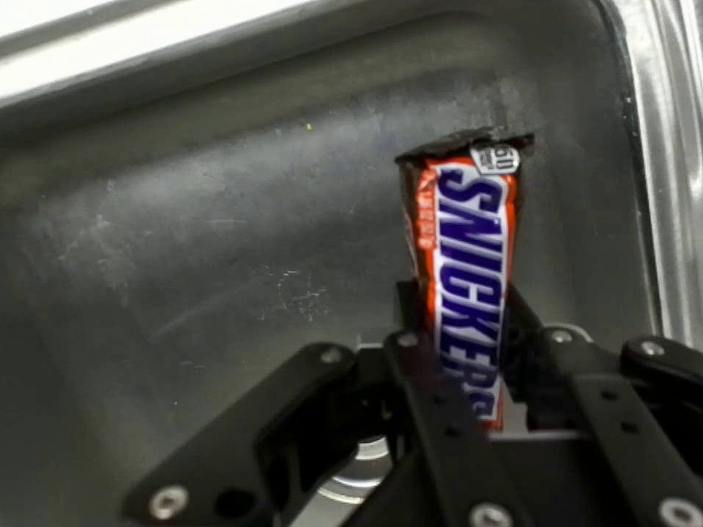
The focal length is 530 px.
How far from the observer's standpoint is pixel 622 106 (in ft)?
0.70

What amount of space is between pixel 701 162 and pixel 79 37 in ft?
0.82

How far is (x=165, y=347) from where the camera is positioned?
393 mm

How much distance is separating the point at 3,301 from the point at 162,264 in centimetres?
9.9

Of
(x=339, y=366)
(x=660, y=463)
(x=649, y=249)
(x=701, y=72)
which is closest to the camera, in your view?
(x=660, y=463)

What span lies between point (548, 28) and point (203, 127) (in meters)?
0.21

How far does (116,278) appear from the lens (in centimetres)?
37.6

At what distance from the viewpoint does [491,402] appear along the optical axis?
0.483 ft

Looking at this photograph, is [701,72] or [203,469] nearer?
[203,469]

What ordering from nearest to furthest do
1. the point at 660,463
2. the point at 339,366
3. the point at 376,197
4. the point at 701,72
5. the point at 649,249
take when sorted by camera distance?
the point at 660,463, the point at 339,366, the point at 701,72, the point at 649,249, the point at 376,197

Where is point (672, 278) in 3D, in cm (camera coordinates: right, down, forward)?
(13.7, 0.6, 22.7)

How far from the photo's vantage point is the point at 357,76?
12.73 inches

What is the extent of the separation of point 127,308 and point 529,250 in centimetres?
28.1

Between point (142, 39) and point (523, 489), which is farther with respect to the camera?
point (142, 39)

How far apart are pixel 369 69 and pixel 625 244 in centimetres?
17.5

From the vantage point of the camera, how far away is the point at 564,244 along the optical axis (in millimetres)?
344

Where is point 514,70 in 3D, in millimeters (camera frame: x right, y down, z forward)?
(95, -113, 311)

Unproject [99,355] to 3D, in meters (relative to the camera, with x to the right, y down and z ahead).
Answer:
(-0.183, 0.067, 0.393)

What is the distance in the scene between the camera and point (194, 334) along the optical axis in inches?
15.31

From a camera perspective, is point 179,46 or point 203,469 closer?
point 203,469

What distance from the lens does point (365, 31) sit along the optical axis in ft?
0.96

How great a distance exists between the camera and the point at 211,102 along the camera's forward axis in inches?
13.06

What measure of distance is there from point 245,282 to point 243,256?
1.9 cm
